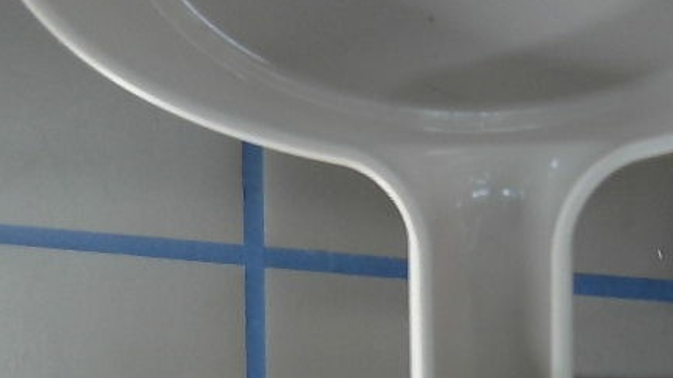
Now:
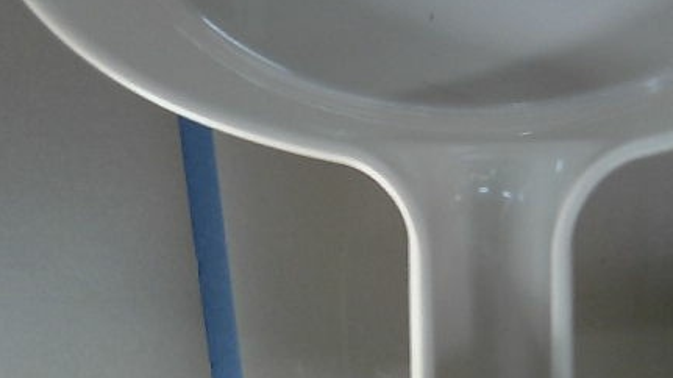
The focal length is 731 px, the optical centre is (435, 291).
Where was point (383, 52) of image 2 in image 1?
out of view
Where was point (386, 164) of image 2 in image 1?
moved
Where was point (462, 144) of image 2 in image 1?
moved
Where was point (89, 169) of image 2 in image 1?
out of view
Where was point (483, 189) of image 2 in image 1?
moved
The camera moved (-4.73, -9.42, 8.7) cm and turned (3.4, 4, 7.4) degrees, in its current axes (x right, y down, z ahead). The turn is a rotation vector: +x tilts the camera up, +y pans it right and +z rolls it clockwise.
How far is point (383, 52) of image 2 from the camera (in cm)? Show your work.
Same point in image 1: out of view, so can't triangulate
Depth ~ 19.2 cm
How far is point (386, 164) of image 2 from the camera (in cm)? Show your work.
Same point in image 1: it moved, so can't triangulate
Depth ~ 14.2 cm
